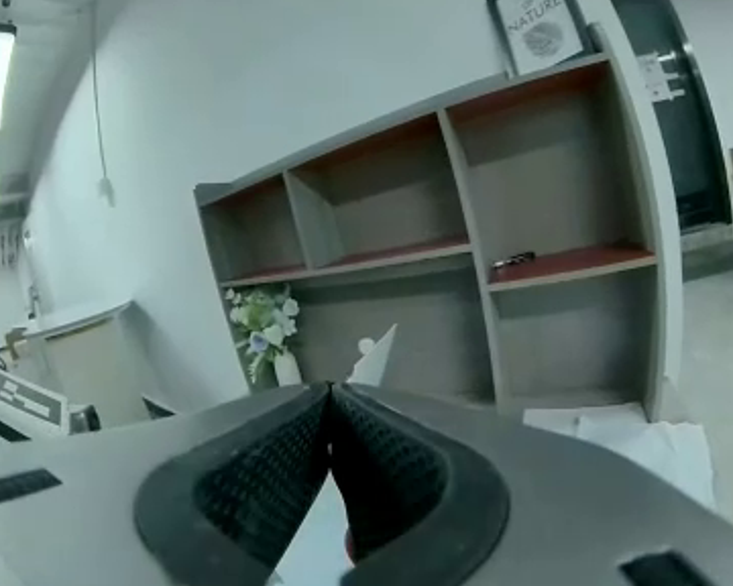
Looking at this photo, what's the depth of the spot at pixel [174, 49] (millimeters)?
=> about 731 mm
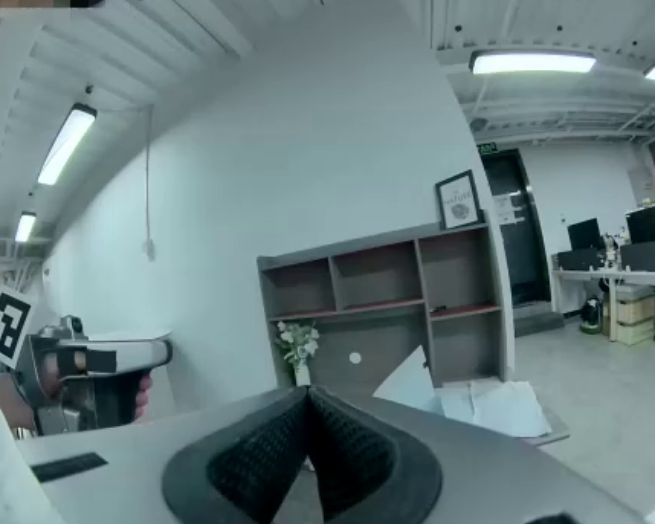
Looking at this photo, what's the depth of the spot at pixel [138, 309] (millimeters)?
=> about 1378 mm
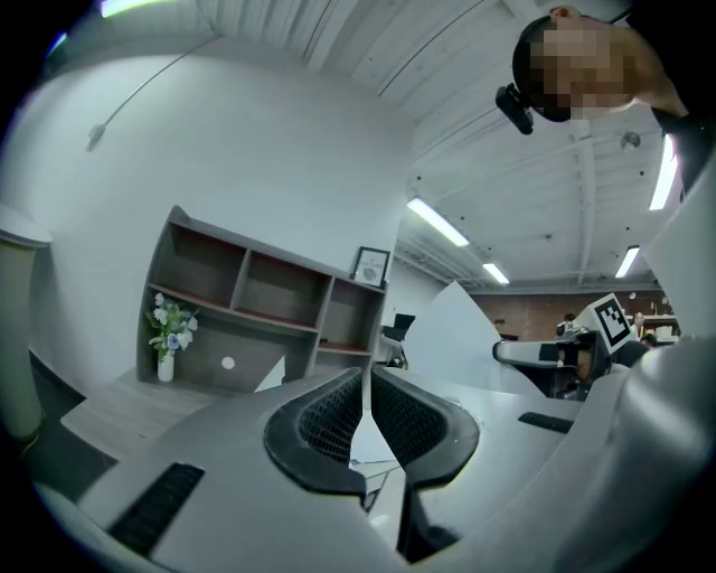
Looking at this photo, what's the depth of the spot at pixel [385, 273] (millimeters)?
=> about 770 mm
